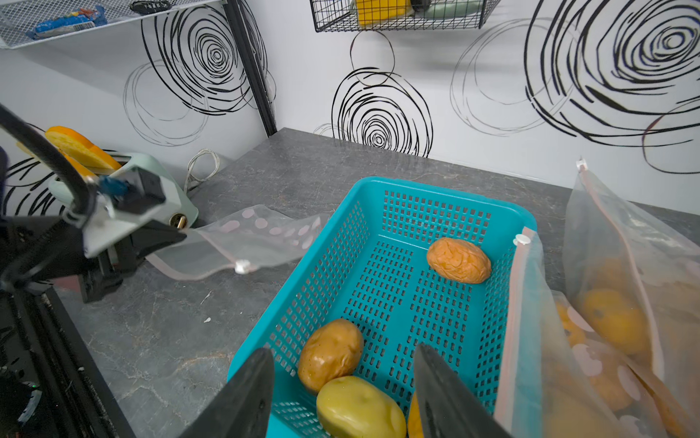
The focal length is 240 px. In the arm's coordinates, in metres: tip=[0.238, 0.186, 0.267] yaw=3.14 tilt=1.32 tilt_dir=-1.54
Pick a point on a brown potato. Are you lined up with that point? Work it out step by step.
Brown potato: pixel (330, 353)
Spot straight below the gripper: below the image
Error right in the image ≈ -0.044 m
Error up in the image ≈ 0.081 m
Image right, in the arm's axes = (cos(yaw), sin(yaw)) = (cos(3.14), sin(3.14)) = (-1.000, 0.002)
Image up, in the arm's axes = (-sin(yaw), cos(yaw)) = (-0.002, -1.000)
Move = error right × image right + error up × image up = -0.044 × (-1.000, 0.002) + 0.081 × (-0.002, -1.000) = (0.044, -0.081) m
Goal = tip + move = (0.238, 0.186) + (0.044, -0.081) = (0.282, 0.105) m
Distance to move = √(0.044² + (-0.081)²) = 0.092 m
Lined up (within 0.02 m)? 0.092 ≥ 0.02, so no
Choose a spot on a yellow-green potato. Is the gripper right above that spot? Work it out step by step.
Yellow-green potato: pixel (360, 410)
Spot straight below the gripper: below the image
Error right in the image ≈ -0.010 m
Error up in the image ≈ 0.026 m
Image right, in the arm's axes = (cos(yaw), sin(yaw)) = (cos(3.14), sin(3.14)) = (-1.000, 0.002)
Image up, in the arm's axes = (-sin(yaw), cos(yaw)) = (-0.002, -1.000)
Move = error right × image right + error up × image up = -0.010 × (-1.000, 0.002) + 0.026 × (-0.002, -1.000) = (0.010, -0.026) m
Goal = tip + move = (0.238, 0.186) + (0.010, -0.026) = (0.248, 0.160) m
Distance to move = √(0.010² + (-0.026)²) = 0.028 m
Lined up (within 0.02 m)? 0.028 ≥ 0.02, so no
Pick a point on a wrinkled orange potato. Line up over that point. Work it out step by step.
Wrinkled orange potato: pixel (458, 259)
Spot straight below the gripper: below the image
Error right in the image ≈ 0.141 m
Error up in the image ≈ 0.196 m
Image right, in the arm's axes = (cos(yaw), sin(yaw)) = (cos(3.14), sin(3.14)) = (-1.000, 0.002)
Image up, in the arm's axes = (-sin(yaw), cos(yaw)) = (-0.002, -1.000)
Move = error right × image right + error up × image up = 0.141 × (-1.000, 0.002) + 0.196 × (-0.002, -1.000) = (-0.141, -0.196) m
Goal = tip + move = (0.238, 0.186) + (-0.141, -0.196) = (0.097, -0.010) m
Distance to move = √((-0.141)² + (-0.196)²) = 0.241 m
Lined up before the move (within 0.02 m)? 0.241 ≥ 0.02, so no
